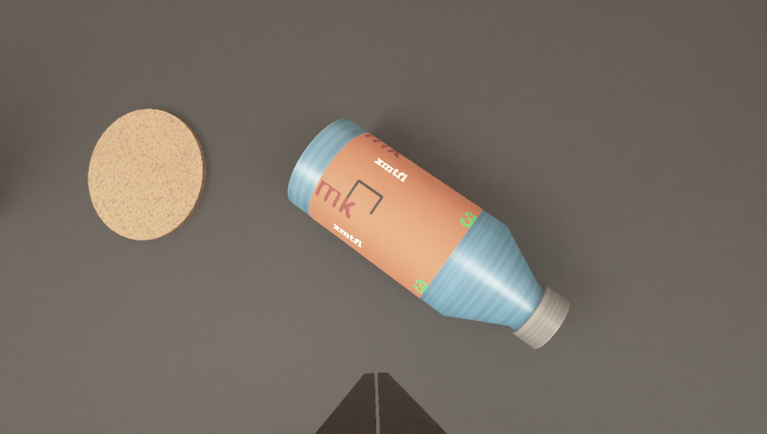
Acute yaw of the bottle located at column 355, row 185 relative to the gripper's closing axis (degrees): 38°
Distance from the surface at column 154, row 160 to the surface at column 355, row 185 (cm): 17.1 cm
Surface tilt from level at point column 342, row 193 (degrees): 10°
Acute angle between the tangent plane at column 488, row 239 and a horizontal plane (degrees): 37°
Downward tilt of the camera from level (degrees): 78°
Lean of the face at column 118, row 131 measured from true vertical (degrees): 90°
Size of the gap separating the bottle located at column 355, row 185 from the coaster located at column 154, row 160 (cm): 8.3 cm
